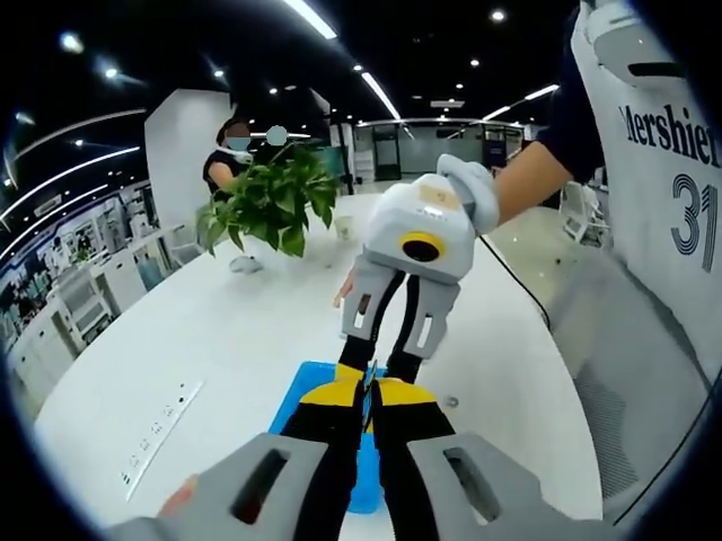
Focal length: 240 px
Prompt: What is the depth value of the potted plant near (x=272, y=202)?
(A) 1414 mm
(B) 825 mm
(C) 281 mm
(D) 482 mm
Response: (D)

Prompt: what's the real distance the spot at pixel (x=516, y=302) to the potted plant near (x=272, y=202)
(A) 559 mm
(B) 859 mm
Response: (A)

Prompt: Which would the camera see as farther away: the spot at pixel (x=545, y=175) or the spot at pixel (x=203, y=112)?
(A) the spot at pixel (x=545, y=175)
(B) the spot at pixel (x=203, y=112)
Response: (B)

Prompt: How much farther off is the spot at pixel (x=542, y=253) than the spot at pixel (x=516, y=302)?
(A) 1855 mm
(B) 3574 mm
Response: (A)

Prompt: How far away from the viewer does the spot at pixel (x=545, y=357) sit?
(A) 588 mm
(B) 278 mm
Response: (B)

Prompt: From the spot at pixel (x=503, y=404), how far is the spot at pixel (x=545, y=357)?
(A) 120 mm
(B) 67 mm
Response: (A)

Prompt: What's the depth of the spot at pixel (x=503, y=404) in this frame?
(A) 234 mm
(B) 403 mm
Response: (A)

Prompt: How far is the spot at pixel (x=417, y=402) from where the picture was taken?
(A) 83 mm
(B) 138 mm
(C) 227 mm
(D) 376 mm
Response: (A)

